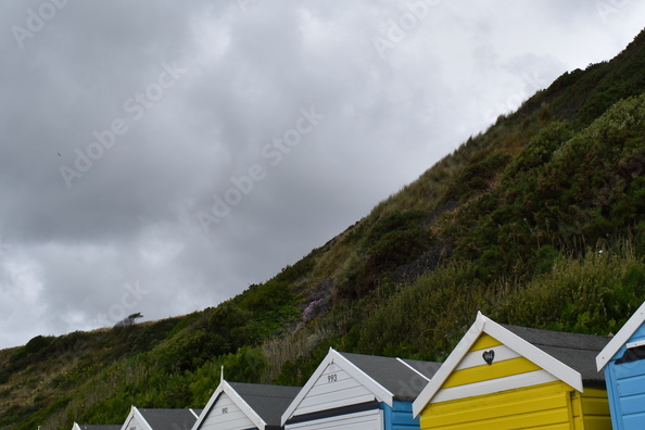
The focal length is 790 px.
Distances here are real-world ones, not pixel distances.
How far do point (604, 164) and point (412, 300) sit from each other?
673 cm

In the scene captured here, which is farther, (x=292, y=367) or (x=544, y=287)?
(x=292, y=367)

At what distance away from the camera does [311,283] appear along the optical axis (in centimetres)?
3667

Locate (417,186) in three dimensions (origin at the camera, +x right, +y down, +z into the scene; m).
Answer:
(4.85, -1.47, 39.98)

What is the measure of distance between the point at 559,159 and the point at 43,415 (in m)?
26.9

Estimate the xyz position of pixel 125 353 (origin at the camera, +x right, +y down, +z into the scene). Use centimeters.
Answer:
(-1235, 866, 5085)

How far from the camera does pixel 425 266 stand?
1069 inches

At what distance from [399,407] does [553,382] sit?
314cm

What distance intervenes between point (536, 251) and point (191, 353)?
15.2 meters

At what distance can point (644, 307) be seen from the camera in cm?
876

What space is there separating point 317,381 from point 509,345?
430 centimetres

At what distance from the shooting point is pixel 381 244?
3046cm

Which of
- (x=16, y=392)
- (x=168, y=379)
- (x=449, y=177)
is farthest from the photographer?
(x=16, y=392)

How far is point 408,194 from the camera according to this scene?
39.8 metres

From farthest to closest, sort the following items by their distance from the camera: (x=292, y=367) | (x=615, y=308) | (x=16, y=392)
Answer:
1. (x=16, y=392)
2. (x=292, y=367)
3. (x=615, y=308)

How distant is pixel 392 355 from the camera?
20.5 meters

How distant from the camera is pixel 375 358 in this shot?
13.7 m

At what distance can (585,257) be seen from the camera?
61.3ft

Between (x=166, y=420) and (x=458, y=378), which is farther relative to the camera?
(x=166, y=420)

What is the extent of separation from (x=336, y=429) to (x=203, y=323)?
24.2 metres

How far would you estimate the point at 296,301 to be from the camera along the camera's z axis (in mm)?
35081

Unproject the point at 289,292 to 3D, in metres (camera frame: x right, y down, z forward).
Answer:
(-1.52, 3.59, 37.06)

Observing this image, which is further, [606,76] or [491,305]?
[606,76]
